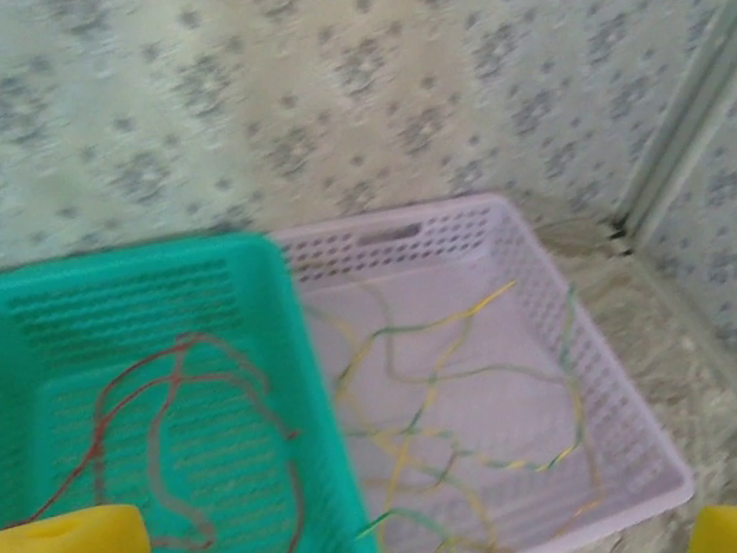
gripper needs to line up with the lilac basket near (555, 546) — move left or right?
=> right
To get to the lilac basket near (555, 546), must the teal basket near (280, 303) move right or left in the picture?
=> right
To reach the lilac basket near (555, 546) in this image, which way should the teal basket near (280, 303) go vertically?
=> down
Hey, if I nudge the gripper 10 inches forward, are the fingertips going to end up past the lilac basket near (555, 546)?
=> Yes
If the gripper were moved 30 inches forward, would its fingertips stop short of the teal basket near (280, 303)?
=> No
